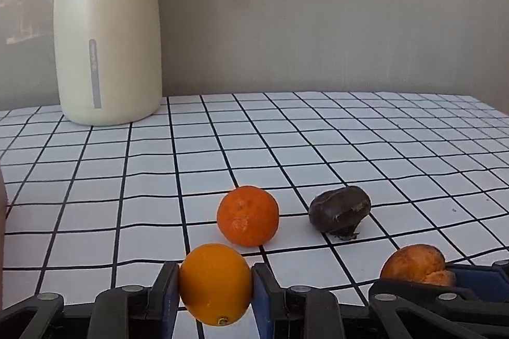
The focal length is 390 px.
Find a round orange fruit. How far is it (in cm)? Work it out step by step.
Location: (249, 212)
Edge pixels: (216, 216), (279, 216)
Apparent size = 279 − 216 = 63 px
True size ≈ 3.9 cm
Depth = focal length × true size ÷ apparent size = 390 × 3.9 ÷ 63 = 24.1 cm
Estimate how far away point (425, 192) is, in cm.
31.1
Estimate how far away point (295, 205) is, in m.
0.296
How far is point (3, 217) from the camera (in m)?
0.258
